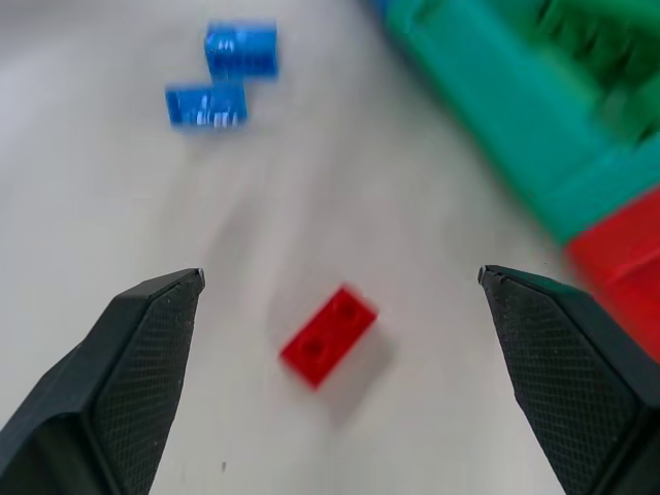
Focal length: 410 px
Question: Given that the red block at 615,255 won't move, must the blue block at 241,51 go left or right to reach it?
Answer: Right

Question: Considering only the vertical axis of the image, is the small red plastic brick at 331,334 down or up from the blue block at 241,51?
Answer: Down

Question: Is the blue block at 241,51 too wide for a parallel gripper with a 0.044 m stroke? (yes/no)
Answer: No

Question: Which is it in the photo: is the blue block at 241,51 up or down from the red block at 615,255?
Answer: Up

